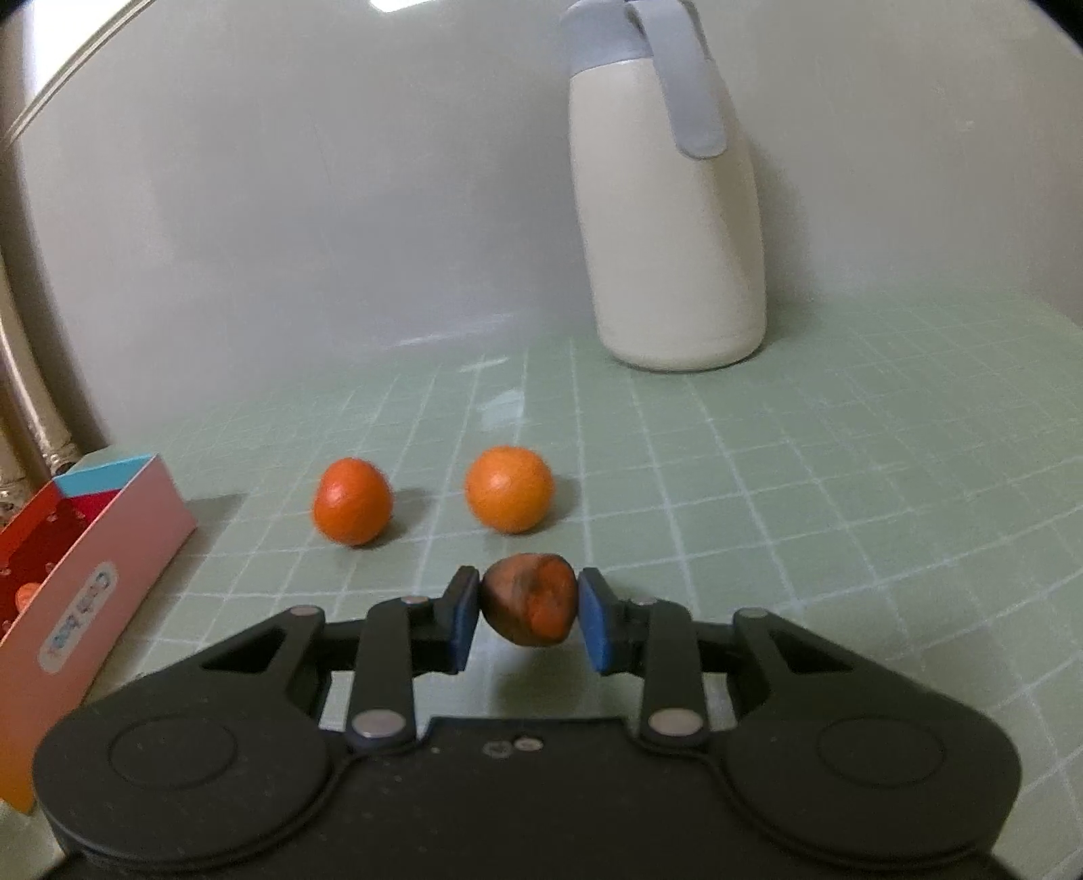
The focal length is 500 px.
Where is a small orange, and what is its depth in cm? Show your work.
Position in the image: (509, 480)
Edges: (466, 474), (550, 502)
Apparent size = sqrt((550 - 466)**2 + (502 - 474)**2) = 89 px
Physical size ~ 3.8 cm
Depth = focal length * physical size / apparent size = 500 * 3.8 / 89 = 21.3 cm
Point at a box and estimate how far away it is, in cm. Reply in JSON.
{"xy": [99, 533], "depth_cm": 19.5}
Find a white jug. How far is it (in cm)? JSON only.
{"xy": [667, 206], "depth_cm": 25.8}
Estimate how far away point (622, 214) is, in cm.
27.4
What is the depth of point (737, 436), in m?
0.24
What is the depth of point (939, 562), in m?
0.14
